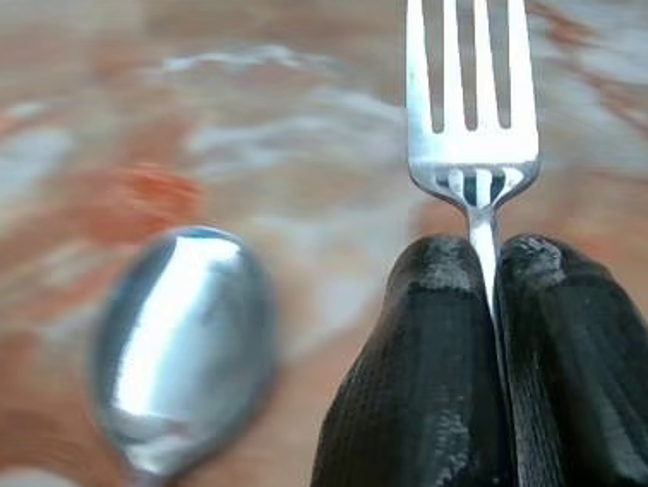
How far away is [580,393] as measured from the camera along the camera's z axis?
0.061 metres

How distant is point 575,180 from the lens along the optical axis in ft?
0.692

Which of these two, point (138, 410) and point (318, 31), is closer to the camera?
point (138, 410)

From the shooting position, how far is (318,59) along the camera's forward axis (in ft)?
0.951

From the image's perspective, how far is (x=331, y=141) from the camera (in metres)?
0.237

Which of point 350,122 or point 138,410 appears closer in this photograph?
point 138,410

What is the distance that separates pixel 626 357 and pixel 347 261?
12.3 cm

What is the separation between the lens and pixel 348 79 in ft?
0.894

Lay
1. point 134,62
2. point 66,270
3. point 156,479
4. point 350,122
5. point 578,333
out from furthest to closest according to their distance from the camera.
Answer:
point 134,62 → point 350,122 → point 66,270 → point 156,479 → point 578,333

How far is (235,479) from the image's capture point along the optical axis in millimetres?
134

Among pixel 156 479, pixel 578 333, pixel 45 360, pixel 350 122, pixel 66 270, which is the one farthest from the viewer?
pixel 350 122

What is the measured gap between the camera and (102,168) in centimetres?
23.1

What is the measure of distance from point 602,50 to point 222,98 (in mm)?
155

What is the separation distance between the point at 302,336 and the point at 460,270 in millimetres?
81

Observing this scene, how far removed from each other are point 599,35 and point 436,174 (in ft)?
0.696

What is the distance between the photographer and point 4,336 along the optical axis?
17.2cm

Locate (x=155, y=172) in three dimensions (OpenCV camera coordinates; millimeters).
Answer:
(-53, -22, 228)

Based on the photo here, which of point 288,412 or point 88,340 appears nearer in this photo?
point 288,412

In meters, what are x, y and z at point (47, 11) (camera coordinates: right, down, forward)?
(-0.131, -0.110, 0.350)

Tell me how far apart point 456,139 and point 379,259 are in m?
0.062

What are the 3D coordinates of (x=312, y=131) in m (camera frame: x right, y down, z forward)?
(-0.003, -0.038, 0.243)

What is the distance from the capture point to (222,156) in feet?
0.762

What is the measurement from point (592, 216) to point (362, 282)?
0.073 meters
